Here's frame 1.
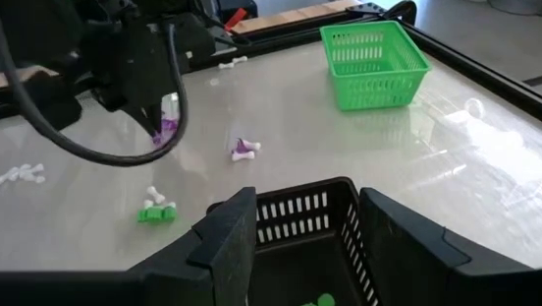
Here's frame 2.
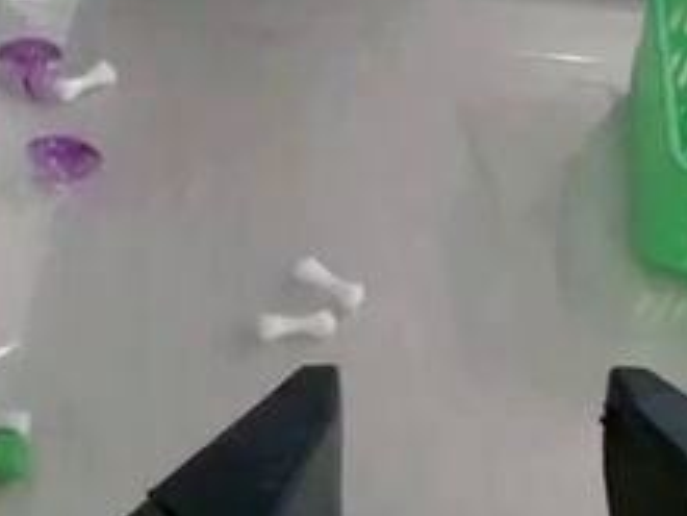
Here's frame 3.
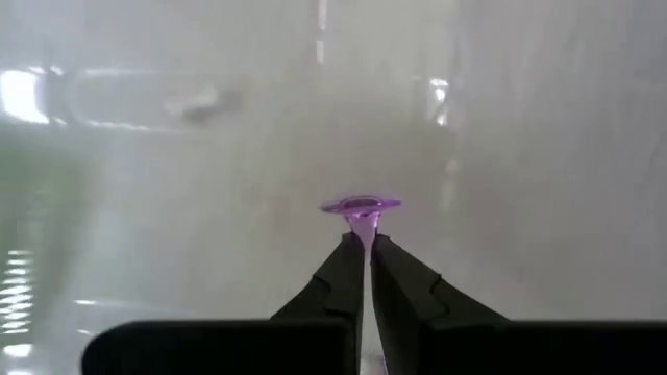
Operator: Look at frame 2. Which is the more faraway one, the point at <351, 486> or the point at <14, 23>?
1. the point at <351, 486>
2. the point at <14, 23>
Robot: 2.
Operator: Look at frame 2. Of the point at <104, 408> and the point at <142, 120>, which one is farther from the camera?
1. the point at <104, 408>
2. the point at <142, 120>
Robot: 2.
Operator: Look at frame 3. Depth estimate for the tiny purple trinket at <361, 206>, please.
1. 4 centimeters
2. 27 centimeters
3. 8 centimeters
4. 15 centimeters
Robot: 4.
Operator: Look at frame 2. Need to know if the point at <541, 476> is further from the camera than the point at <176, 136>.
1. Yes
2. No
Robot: 2.
